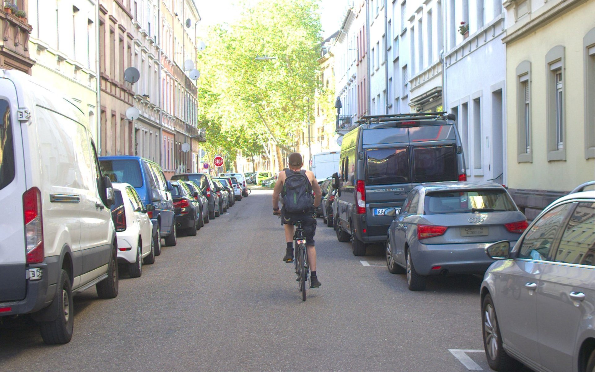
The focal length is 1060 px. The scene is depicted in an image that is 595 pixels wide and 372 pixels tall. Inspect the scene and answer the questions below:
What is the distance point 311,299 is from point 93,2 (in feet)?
84.2

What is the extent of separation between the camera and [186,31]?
7113cm

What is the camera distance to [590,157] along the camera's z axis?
1905 cm

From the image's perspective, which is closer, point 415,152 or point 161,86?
point 415,152

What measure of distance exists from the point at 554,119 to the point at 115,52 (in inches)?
910

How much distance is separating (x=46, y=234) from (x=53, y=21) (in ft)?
72.2

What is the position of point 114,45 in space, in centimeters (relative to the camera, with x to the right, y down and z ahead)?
(-694, -520, 4071)

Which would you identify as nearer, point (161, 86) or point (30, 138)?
point (30, 138)

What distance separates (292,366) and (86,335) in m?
2.87

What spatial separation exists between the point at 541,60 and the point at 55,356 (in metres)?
15.7

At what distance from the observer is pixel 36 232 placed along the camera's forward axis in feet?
29.2

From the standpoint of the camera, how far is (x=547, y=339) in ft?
22.5

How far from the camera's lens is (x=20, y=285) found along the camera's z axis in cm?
877

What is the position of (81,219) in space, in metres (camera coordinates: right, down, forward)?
(-2.13, 0.36, 10.54)

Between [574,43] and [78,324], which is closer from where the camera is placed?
[78,324]

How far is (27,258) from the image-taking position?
8.83 metres

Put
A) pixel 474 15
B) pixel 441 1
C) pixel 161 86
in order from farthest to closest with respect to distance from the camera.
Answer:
pixel 161 86 > pixel 441 1 > pixel 474 15

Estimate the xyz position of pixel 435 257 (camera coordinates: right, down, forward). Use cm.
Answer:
(180, 96, 1366)

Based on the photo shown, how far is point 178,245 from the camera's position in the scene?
23473 millimetres

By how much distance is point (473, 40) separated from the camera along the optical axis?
1206 inches

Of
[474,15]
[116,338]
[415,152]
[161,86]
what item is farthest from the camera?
[161,86]

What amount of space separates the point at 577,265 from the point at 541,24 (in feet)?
53.8

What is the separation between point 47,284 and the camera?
8.89 m
